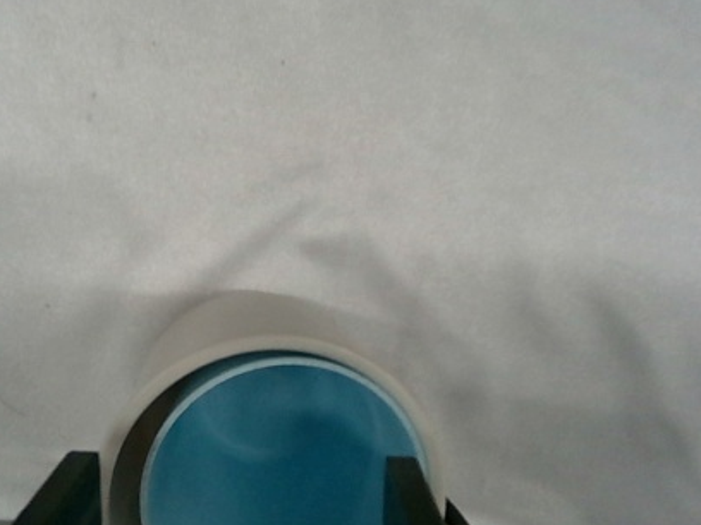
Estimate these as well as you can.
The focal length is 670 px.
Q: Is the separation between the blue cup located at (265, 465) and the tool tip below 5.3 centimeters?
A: No.
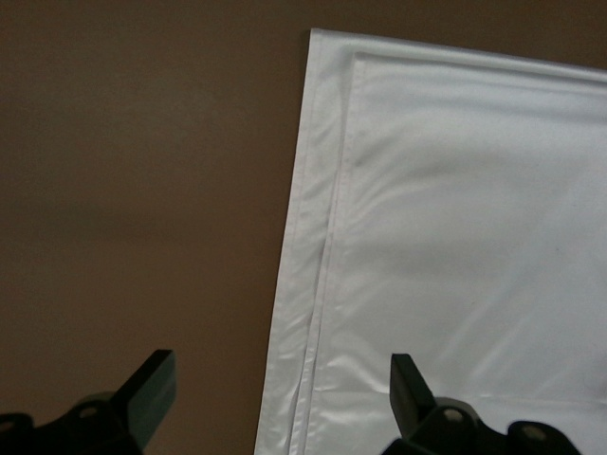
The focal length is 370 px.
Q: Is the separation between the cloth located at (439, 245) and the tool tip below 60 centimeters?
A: Yes.
